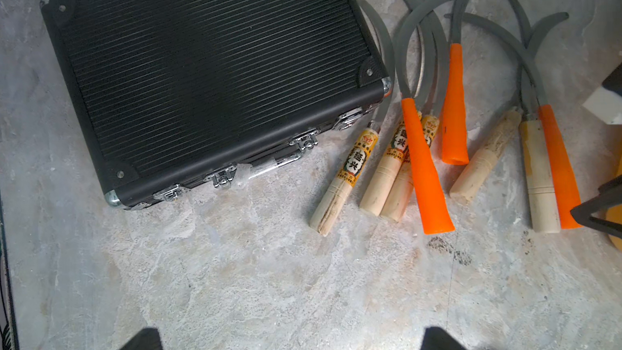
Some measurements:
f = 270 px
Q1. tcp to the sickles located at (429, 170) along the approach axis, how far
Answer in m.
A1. roughly 0.200m

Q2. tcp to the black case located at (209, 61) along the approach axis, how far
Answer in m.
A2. roughly 0.224m

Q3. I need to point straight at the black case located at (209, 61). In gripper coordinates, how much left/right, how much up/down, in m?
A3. left: 0.078m, then up: 0.066m

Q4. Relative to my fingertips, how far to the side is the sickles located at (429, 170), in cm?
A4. right: 14.6cm

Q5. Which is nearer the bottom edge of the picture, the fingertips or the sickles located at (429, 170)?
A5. the fingertips

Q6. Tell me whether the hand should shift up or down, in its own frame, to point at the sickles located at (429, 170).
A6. down

